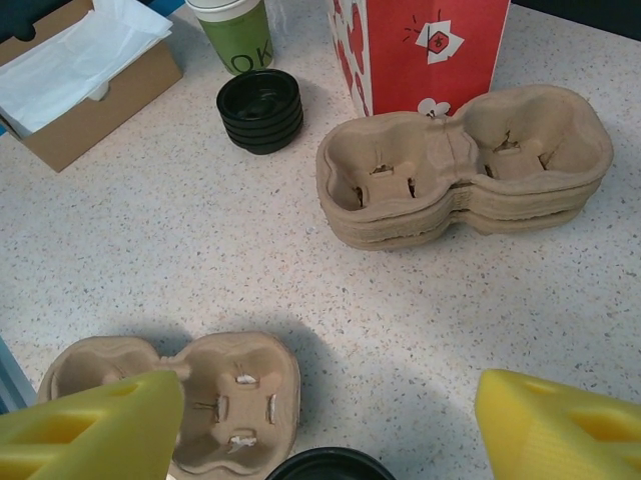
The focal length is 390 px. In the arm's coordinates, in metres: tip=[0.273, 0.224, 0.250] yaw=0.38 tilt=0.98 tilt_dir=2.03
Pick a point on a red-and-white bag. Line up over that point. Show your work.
Red-and-white bag: pixel (413, 55)
Spot straight below the gripper: (368, 442)
Offset right in the picture ≈ 0.059 m
Offset up in the picture ≈ 0.266 m
Picture right, in the arm's axes = (cos(yaw), sin(yaw)) = (cos(0.38), sin(0.38)) = (0.929, 0.371)
Picture up, in the arm's axes = (-sin(yaw), cos(yaw)) = (-0.371, 0.929)
Move = offset right · picture right + offset up · picture up = 0.059 · (0.929, 0.371) + 0.266 · (-0.371, 0.929) = (-0.044, 0.269) m
Goal = tip + move = (0.273, 0.224) + (-0.044, 0.269) = (0.229, 0.493) m
Distance to move = √((-0.044)² + 0.269²) = 0.273 m
Lined up before moving (within 0.02 m)? 0.273 ≥ 0.02, so no
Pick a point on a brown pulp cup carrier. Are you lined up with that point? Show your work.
Brown pulp cup carrier: pixel (517, 162)
Spot straight below the gripper: (368, 442)
Offset right in the picture ≈ 0.138 m
Offset up in the picture ≈ 0.201 m
Picture right, in the arm's axes = (cos(yaw), sin(yaw)) = (cos(0.38), sin(0.38)) = (0.929, 0.371)
Picture up, in the arm's axes = (-sin(yaw), cos(yaw)) = (-0.371, 0.929)
Move = offset right · picture right + offset up · picture up = 0.138 · (0.929, 0.371) + 0.201 · (-0.371, 0.929) = (0.054, 0.238) m
Goal = tip + move = (0.273, 0.224) + (0.054, 0.238) = (0.327, 0.462) m
Distance to move = √(0.054² + 0.238²) = 0.244 m
Lined up (within 0.02 m)? 0.244 ≥ 0.02, so no
